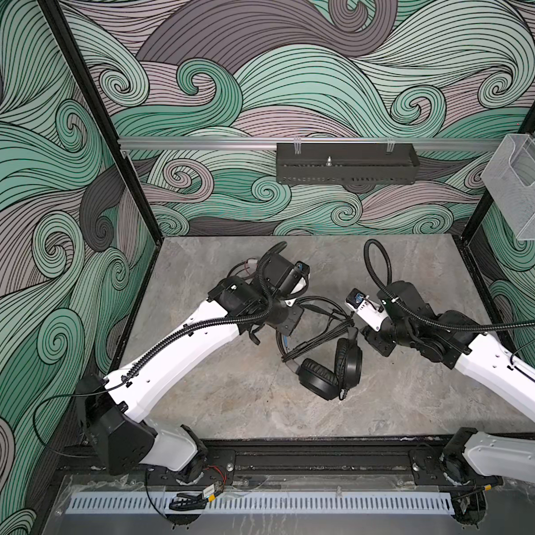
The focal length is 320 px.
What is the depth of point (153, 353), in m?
0.43
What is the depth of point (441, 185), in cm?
113.6
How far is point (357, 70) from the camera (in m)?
0.85
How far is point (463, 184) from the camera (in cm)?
112.9
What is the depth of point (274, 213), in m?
1.20
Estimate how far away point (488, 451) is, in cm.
58.9
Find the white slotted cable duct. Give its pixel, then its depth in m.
(77, 503), 0.706 m
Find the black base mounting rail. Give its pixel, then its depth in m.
(315, 470), 0.761 m
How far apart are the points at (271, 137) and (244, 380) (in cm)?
71.6
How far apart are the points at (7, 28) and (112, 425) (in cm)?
78.5
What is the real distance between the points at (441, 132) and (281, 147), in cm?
48.4
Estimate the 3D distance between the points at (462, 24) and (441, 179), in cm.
44.2
